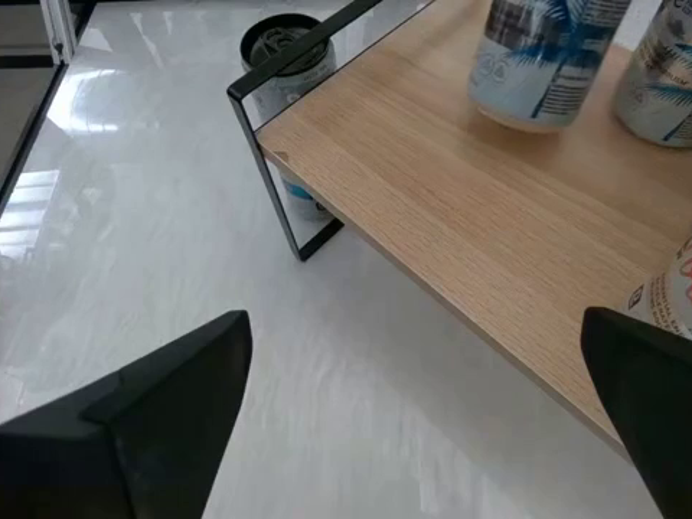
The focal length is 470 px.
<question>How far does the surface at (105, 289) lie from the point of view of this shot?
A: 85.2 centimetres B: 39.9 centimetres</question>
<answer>B</answer>
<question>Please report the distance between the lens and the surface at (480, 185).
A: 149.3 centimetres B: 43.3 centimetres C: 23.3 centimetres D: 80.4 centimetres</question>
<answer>C</answer>
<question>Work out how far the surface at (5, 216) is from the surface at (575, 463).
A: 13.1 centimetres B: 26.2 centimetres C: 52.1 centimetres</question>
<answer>C</answer>
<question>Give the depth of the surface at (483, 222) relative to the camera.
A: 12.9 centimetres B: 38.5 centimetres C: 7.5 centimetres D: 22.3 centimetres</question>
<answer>D</answer>
